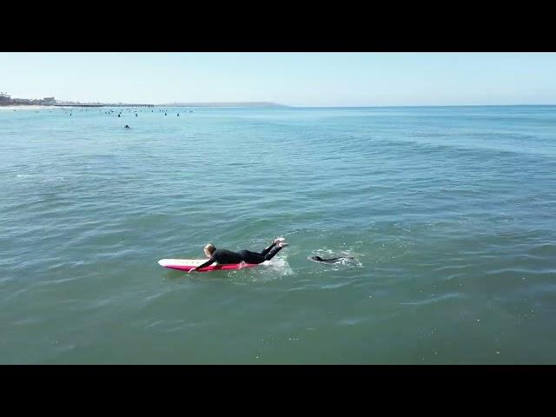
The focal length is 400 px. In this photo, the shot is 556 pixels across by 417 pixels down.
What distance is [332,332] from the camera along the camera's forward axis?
42.2 ft

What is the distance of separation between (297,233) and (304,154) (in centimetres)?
3334

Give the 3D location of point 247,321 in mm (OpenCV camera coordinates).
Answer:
(-1056, 3851, 13648)

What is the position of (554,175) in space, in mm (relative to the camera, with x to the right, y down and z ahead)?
(24221, -2928, 34906)

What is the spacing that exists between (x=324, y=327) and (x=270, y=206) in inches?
555

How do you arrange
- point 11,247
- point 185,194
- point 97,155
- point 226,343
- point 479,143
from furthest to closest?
point 479,143, point 97,155, point 185,194, point 11,247, point 226,343

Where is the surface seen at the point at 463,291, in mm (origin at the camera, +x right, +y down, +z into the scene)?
(7050, 3153, 15156)

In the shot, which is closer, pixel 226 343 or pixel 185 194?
pixel 226 343

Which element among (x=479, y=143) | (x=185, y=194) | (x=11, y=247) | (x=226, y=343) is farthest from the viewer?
(x=479, y=143)

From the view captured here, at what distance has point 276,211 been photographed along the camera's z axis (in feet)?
82.7

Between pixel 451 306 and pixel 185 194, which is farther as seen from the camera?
pixel 185 194

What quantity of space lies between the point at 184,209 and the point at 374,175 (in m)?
19.3

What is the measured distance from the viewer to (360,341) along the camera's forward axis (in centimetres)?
1244

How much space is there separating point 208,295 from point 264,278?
2391mm

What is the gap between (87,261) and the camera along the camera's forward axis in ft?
59.5

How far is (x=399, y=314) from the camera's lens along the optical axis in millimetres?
13781

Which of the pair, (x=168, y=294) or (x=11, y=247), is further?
(x=11, y=247)

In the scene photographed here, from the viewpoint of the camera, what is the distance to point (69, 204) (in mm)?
26891

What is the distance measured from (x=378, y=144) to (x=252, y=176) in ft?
102

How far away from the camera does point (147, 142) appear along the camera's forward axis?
216 feet

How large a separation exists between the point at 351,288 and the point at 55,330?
10.5m

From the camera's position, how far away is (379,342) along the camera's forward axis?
40.7 ft

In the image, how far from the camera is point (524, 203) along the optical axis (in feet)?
85.8
